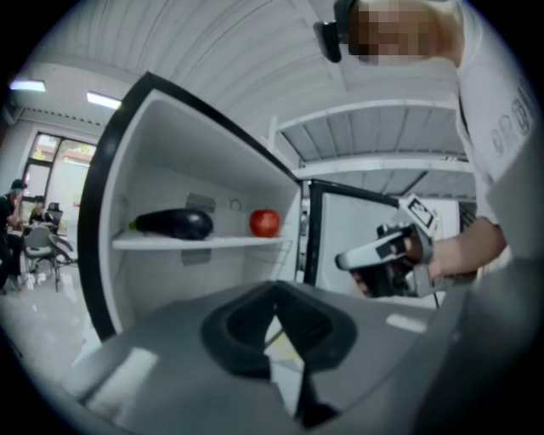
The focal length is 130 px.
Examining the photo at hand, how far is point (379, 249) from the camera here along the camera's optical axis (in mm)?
139

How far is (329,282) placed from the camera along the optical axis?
327 millimetres

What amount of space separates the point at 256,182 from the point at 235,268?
0.982 feet

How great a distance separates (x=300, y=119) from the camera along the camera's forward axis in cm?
76.1

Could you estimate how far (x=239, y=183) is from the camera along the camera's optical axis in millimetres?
349

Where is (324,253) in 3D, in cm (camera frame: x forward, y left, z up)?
(33.6, -14.2, -10.1)

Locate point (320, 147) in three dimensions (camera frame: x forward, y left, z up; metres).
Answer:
(1.045, -0.435, 0.640)

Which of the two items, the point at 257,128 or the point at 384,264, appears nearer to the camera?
the point at 384,264

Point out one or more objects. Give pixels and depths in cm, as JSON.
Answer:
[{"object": "fridge door", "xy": [365, 228], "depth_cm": 36.5}, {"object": "dark eggplant", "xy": [174, 223], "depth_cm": 13.8}, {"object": "red tomato", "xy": [265, 223], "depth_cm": 28.8}]

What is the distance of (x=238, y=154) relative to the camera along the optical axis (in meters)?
0.205

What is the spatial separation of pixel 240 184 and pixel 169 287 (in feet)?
1.105

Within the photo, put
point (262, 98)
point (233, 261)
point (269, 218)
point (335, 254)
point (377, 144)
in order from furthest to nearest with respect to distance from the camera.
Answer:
point (262, 98) > point (377, 144) > point (233, 261) > point (335, 254) > point (269, 218)

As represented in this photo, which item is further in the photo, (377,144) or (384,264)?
(377,144)

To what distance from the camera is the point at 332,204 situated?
14.00 inches

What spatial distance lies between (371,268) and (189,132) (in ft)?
1.079

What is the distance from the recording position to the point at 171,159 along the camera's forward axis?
202mm

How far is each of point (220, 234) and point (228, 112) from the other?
229.0 cm

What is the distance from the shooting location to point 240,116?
180.4 centimetres
